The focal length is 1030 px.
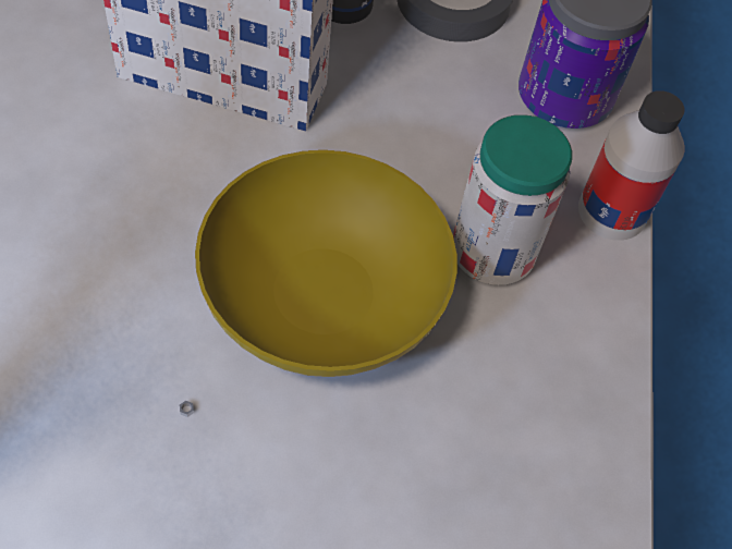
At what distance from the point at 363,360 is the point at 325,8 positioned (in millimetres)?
279

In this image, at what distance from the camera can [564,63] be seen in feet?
2.766

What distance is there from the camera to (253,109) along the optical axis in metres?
0.879

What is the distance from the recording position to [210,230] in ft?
2.525

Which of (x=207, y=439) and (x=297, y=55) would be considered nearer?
(x=207, y=439)

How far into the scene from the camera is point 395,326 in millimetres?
776

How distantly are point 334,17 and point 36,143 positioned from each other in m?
0.292

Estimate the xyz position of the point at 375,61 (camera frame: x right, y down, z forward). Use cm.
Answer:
(0.8, -19.2, 93.3)

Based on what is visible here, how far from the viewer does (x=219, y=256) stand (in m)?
0.778

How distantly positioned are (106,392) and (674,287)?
3.642ft

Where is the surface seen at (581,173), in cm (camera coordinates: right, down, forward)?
(18.3, -8.6, 88.4)

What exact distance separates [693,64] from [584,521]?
1359 millimetres

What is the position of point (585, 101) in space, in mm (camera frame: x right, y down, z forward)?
(184, -145, 872)

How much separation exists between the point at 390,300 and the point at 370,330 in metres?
0.031

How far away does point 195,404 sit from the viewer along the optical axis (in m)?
0.743

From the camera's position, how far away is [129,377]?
2.460 ft

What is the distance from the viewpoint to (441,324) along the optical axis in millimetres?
795

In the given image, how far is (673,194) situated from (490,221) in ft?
3.497

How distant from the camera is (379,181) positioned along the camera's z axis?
81.0 cm
